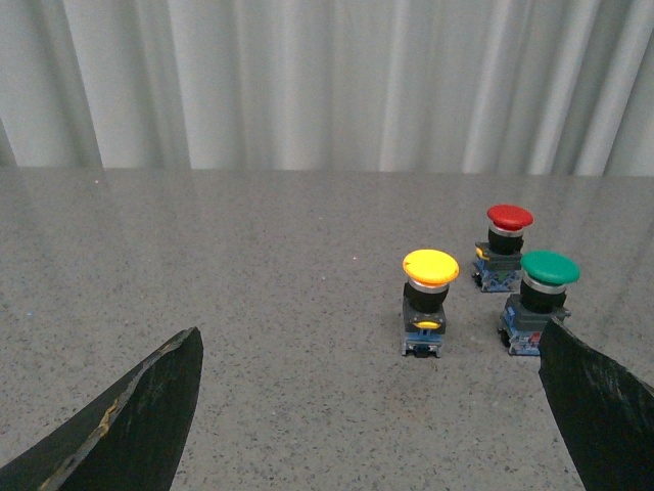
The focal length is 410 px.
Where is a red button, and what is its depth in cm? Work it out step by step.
Position in the image: (509, 217)
Endpoints: (488, 217), (532, 217)
Size in the image = 532 - 488 = 44 px
Physical size ≈ 3.7 cm
Depth = focal length * physical size / size in the image = 410 * 3.7 / 44 = 34.5 cm
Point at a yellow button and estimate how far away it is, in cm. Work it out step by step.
Position in the image: (427, 266)
Endpoints: (404, 268), (458, 268)
Size in the image = 458 - 404 = 54 px
Physical size ≈ 3.7 cm
Depth = focal length * physical size / size in the image = 410 * 3.7 / 54 = 28.1 cm
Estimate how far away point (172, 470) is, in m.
0.085
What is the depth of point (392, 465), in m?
0.228
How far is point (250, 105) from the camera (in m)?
0.646
